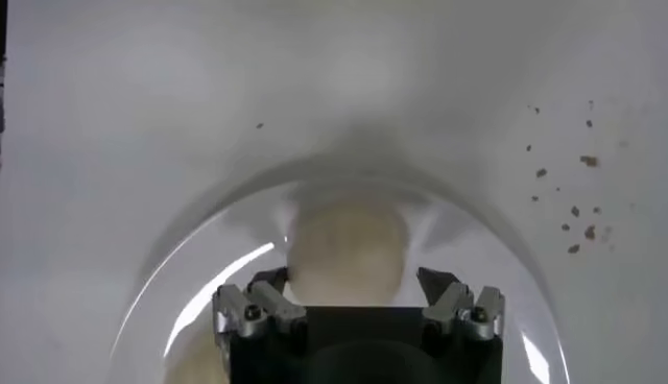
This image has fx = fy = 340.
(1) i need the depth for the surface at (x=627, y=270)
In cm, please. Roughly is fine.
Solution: 26 centimeters
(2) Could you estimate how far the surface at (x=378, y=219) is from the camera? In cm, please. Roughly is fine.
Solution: 24 centimeters
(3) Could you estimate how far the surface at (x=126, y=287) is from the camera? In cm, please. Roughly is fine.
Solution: 24 centimeters
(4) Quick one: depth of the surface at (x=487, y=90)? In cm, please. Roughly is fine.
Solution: 26 centimeters
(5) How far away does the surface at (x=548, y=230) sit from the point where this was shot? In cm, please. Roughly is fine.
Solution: 26 centimeters
